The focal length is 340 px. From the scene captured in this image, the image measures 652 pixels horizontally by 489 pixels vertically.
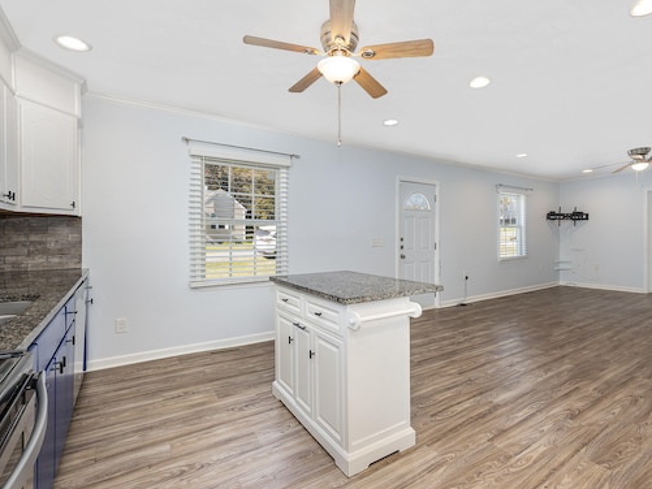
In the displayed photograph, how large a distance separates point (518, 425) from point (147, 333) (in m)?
3.20

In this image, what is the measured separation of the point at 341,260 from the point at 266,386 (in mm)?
2035

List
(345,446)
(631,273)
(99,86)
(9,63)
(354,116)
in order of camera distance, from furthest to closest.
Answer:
(631,273)
(354,116)
(99,86)
(9,63)
(345,446)

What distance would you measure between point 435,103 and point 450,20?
4.24 ft

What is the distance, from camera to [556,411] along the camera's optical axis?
2231 millimetres

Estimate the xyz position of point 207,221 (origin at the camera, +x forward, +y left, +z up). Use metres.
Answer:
(3.62, 1.20, 0.24)

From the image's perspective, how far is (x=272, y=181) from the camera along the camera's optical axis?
13.1 feet

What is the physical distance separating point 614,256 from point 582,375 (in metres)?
5.34

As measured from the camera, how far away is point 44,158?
2597mm

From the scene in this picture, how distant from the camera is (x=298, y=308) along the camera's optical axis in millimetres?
2212

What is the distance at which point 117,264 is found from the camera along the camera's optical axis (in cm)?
326

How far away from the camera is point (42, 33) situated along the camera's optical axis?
2.23 meters

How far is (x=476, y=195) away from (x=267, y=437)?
530 centimetres

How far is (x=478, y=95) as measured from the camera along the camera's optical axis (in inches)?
116

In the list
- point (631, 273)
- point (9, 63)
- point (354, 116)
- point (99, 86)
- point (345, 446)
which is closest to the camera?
point (345, 446)

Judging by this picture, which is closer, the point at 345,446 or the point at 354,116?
the point at 345,446

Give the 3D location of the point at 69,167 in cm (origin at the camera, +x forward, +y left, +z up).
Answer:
(278, 195, 60)

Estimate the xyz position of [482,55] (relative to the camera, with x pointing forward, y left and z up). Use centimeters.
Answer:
(227, -109, 131)

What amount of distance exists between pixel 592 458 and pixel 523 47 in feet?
8.23

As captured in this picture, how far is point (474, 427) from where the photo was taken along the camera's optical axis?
2.11 m

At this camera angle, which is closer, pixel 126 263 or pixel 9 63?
pixel 9 63

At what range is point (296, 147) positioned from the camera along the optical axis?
4.10m

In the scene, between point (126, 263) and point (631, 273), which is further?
point (631, 273)
